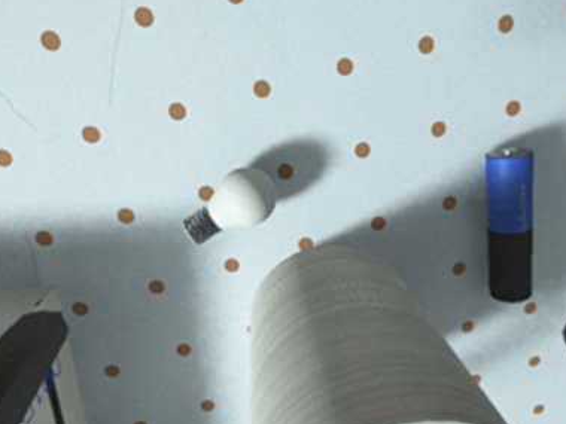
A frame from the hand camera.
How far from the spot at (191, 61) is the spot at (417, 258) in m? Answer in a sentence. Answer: They're about 0.122 m apart.
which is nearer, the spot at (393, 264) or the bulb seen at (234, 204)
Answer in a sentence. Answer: I'd say the bulb seen at (234, 204).
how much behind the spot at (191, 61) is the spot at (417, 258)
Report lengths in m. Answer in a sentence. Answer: My estimate is 0.028 m.
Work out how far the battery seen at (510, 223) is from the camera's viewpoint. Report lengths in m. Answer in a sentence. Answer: I'd estimate 0.180 m.
